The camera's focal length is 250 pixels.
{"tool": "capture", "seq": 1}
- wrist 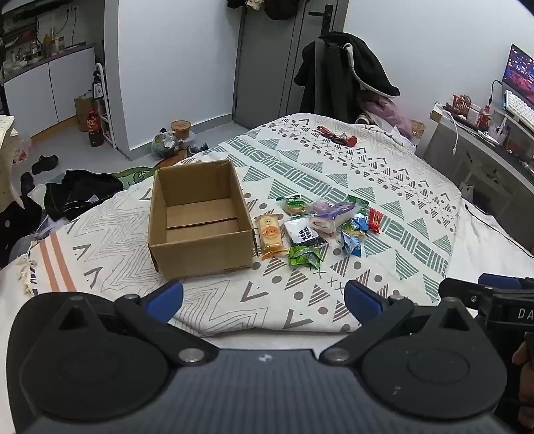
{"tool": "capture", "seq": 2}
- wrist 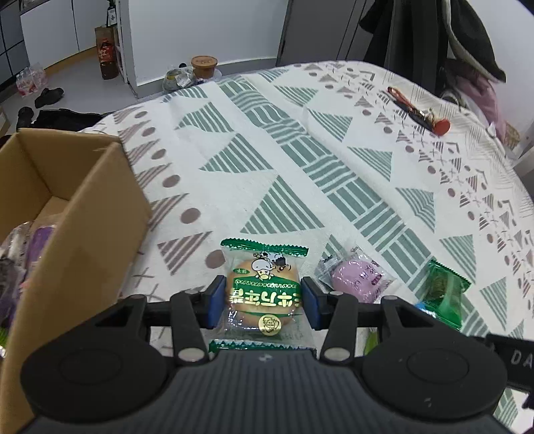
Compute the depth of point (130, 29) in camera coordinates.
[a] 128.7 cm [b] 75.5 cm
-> [b]
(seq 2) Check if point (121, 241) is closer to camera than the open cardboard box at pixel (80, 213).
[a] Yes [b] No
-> [b]
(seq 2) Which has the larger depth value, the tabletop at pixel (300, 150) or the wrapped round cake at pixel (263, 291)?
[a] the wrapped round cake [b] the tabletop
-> [b]
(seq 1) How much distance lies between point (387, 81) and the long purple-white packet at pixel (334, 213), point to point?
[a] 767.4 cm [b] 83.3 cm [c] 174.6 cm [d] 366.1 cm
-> [b]
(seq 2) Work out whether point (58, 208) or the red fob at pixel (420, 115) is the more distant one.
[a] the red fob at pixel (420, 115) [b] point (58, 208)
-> [a]
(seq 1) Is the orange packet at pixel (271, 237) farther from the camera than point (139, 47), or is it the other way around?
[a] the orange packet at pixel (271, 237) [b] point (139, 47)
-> [b]
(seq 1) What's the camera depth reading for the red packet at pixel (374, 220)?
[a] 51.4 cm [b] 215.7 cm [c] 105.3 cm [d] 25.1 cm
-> [a]
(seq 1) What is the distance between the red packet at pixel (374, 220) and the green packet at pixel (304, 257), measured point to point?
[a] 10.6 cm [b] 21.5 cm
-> [b]
